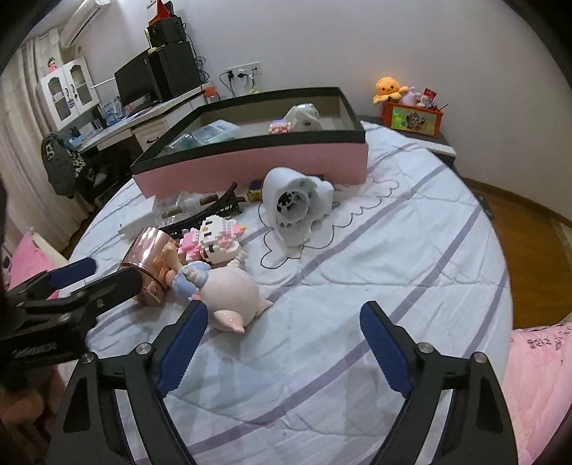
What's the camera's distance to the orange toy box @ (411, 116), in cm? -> About 84.2 cm.
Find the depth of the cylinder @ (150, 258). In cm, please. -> Around 14.8 cm.
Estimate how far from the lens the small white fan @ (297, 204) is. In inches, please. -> Close to 6.4 in.
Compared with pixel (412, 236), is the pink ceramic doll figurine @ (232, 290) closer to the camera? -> yes
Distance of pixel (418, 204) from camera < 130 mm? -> no
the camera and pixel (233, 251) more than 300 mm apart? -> no
